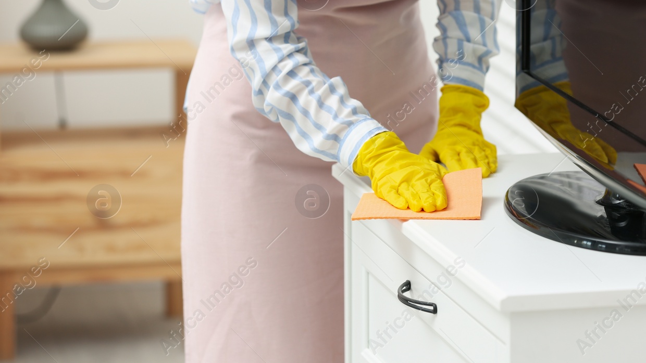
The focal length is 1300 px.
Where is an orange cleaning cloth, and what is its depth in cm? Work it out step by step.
Location: (455, 198)
Opposite edges: (350, 218), (482, 191)
Span in pixels = √((482 - 350)² + (218 - 191)²) = 135 px
True span ≈ 19.3 cm
Depth = focal length × true span / span in pixels = 1300 × 19.3 / 135 = 185.9 cm
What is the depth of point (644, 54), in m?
1.653
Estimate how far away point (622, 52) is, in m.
1.714
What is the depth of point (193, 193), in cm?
231.0
